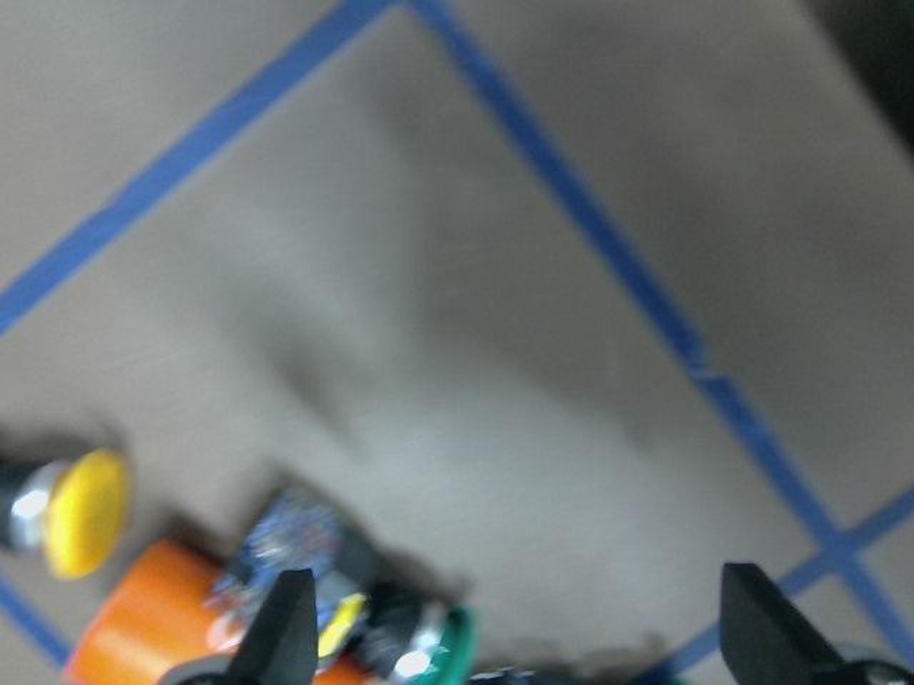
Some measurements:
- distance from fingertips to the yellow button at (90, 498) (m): 0.132
